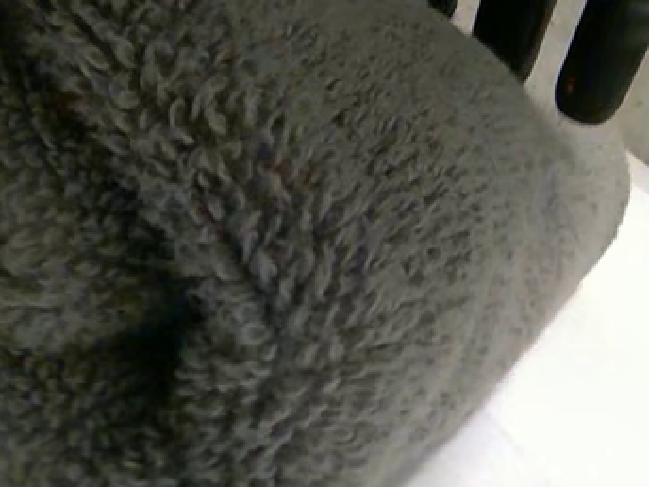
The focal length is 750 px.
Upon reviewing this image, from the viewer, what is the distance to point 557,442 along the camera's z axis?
16.3 centimetres

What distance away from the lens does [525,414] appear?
16.5cm

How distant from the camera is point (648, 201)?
0.46 metres

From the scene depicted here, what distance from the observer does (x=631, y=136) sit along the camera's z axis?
656 millimetres

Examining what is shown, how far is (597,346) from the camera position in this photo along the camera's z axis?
22.1cm

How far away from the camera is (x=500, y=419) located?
0.515 ft

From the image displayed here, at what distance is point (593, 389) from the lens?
0.638 ft
